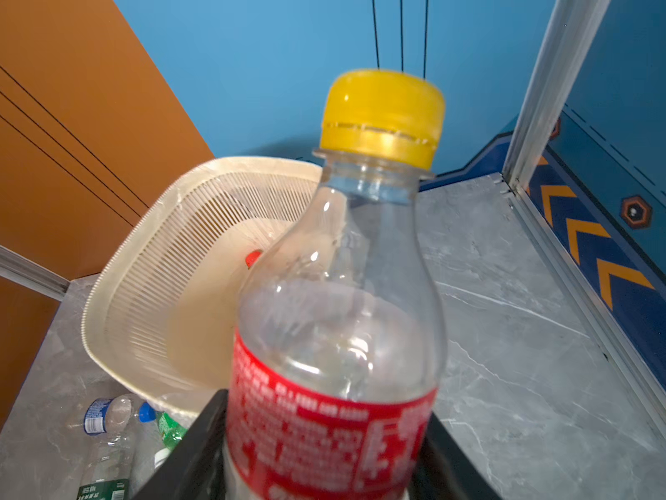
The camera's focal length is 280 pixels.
Along the camera's viewing axis, the spot at (61, 176) is 20.0 in out.
Along the camera's viewing axis, the spot at (257, 238) is 17.9 in out.
Along the camera's viewing axis, the spot at (231, 433) is 2.8 in out.
Along the camera's viewing axis, the spot at (234, 423) is 2.7 in out.
Along the camera's viewing axis, the spot at (539, 383) is 16.4 in out.
